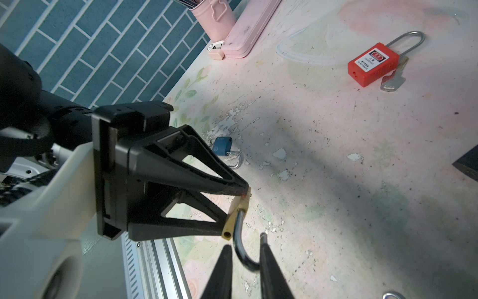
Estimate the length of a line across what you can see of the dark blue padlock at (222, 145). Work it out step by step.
True size ~ 3.7 cm
Edge pixels: (222, 136), (222, 155)
Size in pixels = 155 - 136 = 19 px
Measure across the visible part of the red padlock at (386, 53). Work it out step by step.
True size ~ 4.2 cm
Edge pixels: (379, 42), (396, 68)
Size in pixels = sqrt((396 - 379)**2 + (68 - 42)**2) = 31 px
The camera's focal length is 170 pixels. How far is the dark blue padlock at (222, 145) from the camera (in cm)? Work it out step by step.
Distance = focal length * true size / size in pixels = 170 * 3.7 / 19 = 33.1 cm
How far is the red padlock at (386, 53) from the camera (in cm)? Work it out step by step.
Distance = focal length * true size / size in pixels = 170 * 4.2 / 31 = 23.0 cm
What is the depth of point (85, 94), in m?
0.517
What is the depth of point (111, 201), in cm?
11.9
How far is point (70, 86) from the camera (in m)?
0.490
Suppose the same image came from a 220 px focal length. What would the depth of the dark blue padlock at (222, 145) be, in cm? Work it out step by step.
Distance = focal length * true size / size in pixels = 220 * 3.7 / 19 = 42.8 cm
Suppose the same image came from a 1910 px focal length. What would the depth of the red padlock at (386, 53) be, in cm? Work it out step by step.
Distance = focal length * true size / size in pixels = 1910 * 4.2 / 31 = 258.8 cm
